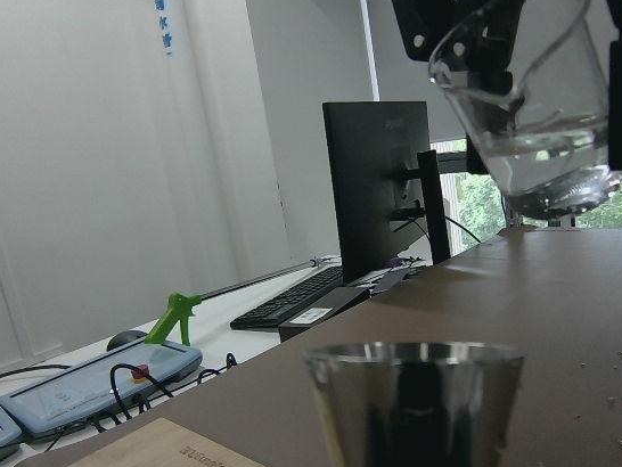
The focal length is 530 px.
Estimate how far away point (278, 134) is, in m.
2.374
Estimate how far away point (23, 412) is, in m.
0.846
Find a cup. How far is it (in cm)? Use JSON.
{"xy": [516, 68], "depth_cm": 16.8}
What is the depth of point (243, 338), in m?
1.120
